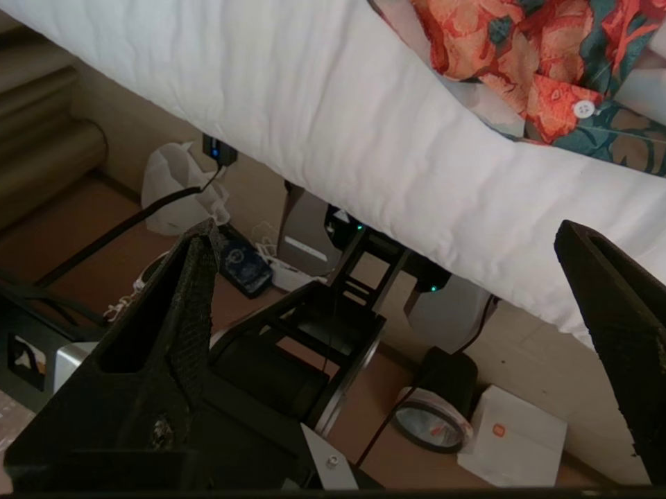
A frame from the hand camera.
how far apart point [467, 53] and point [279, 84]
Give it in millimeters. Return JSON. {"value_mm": 213}
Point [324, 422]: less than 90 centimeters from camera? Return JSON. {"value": true}
